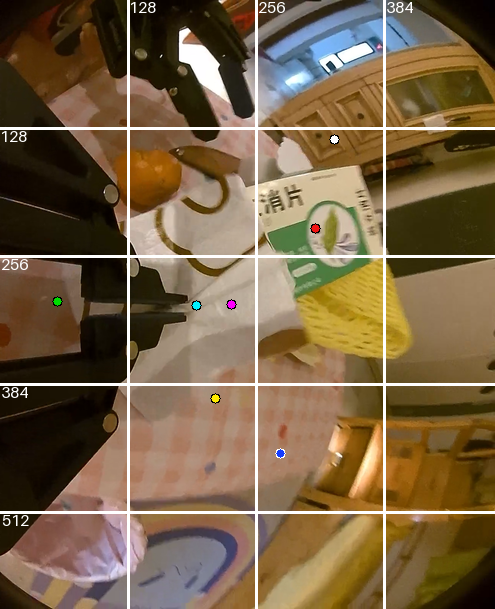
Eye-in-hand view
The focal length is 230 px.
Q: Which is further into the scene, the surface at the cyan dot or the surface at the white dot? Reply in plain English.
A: Of the surface at the cyan dot and the surface at the white dot, the more distant from the viewpoint is the surface at the white dot.
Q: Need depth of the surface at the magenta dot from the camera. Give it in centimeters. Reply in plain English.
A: The camera is separated from the surface at the magenta dot by 12.2 centimetres.
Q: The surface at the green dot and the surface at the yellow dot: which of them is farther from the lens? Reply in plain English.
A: Comparing the surface at the yellow dot and the surface at the green dot, the more distant object is the surface at the yellow dot.
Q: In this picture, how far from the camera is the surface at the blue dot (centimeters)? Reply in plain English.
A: The z-distance from the camera to the surface at the blue dot is 21.4 centimetres.
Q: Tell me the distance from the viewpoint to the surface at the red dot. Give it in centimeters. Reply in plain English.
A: Along the camera's viewing axis, the surface at the red dot is 14.2 centimetres out.
